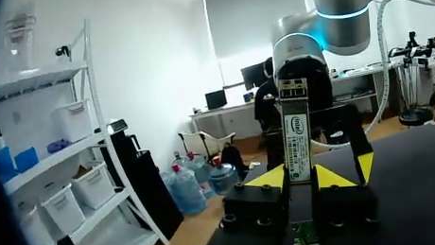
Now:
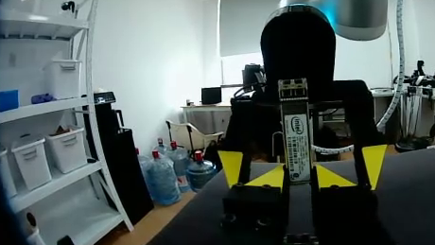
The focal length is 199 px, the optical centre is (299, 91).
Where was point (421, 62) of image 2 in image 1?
[412, 33]
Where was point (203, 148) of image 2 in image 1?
[219, 151]
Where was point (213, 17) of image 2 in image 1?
[202, 23]
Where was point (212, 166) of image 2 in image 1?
[231, 167]
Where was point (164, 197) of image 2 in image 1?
[191, 206]
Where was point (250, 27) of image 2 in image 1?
[242, 26]
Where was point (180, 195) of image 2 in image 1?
[206, 201]
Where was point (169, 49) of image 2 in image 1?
[167, 64]
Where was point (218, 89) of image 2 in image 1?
[222, 91]
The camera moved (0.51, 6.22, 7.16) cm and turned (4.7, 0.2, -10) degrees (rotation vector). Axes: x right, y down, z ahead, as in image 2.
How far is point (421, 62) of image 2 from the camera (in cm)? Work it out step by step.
Match in image 1: (412, 33)
Lens distortion: too large to triangulate
Estimated depth ≈ 192.4 cm
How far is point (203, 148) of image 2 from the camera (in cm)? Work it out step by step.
Match in image 1: (219, 151)
Lens distortion: too large to triangulate
Estimated depth ≈ 182.6 cm
